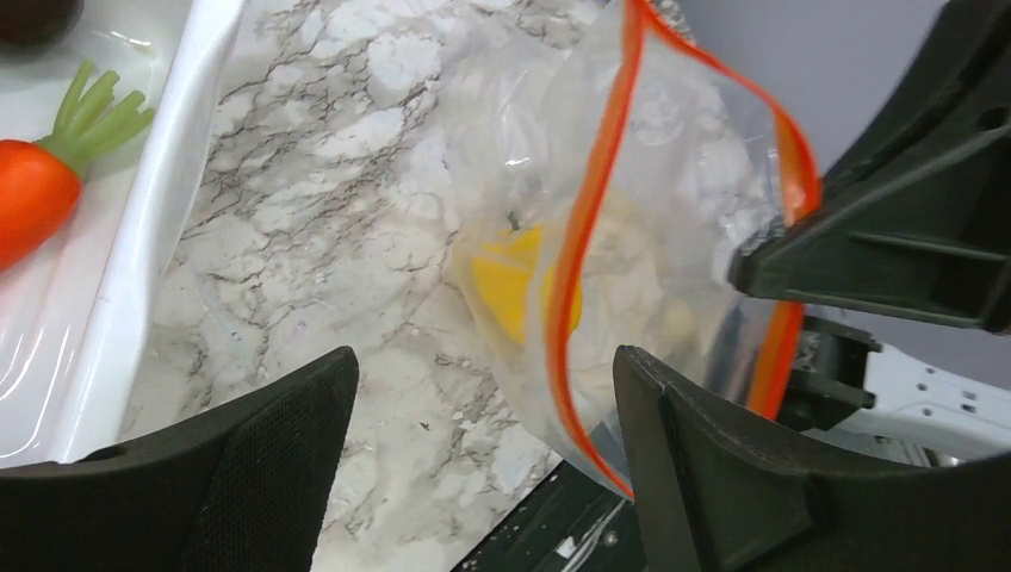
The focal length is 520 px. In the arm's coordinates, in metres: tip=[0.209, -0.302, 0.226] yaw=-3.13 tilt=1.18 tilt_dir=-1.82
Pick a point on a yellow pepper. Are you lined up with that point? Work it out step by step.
Yellow pepper: pixel (503, 265)
Spot straight below the gripper: (318, 387)
Error right in the picture ~ 0.106 m
Error up in the picture ~ 0.083 m
Picture right, in the arm's axes = (cos(yaw), sin(yaw)) = (cos(-3.13), sin(-3.13)) = (-1.000, -0.012)
Picture up, in the arm's axes = (-sin(yaw), cos(yaw)) = (0.012, -1.000)
Move = error right * picture right + error up * picture up = 0.106 * (-1.000, -0.012) + 0.083 * (0.012, -1.000) = (-0.105, -0.084) m
New position = tip + move = (0.209, -0.302) + (-0.105, -0.084) = (0.104, -0.386) m
Length of the move = sqrt((-0.105)**2 + (-0.084)**2) = 0.134 m
Lined up (within 0.02 m)? 0.134 >= 0.02, so no
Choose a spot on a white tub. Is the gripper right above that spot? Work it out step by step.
White tub: pixel (79, 291)
Spot straight below the gripper: (318, 387)
Error right in the picture ~ -0.124 m
Error up in the picture ~ 0.045 m
Picture right, in the arm's axes = (cos(yaw), sin(yaw)) = (cos(-3.13), sin(-3.13)) = (-1.000, -0.012)
Picture up, in the arm's axes = (-sin(yaw), cos(yaw)) = (0.012, -1.000)
Move = error right * picture right + error up * picture up = -0.124 * (-1.000, -0.012) + 0.045 * (0.012, -1.000) = (0.125, -0.044) m
New position = tip + move = (0.209, -0.302) + (0.125, -0.044) = (0.334, -0.346) m
Length of the move = sqrt(0.125**2 + (-0.044)**2) = 0.133 m
Lined up (within 0.02 m)? 0.133 >= 0.02, so no
